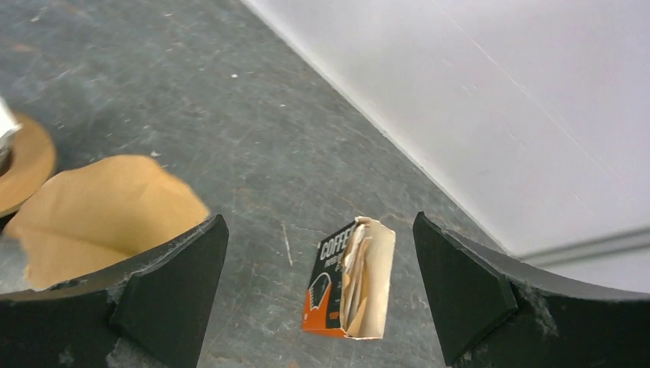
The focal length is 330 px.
After a 0.04 metres push forward along its pointing axis, is the end effector still shy of the brown paper coffee filter at pixel (113, 207)? (Y/N)
Answer:
Y
how far sideways is the brown paper coffee filter at pixel (113, 207) from the tool tip
(in m)
Answer:
left 0.162
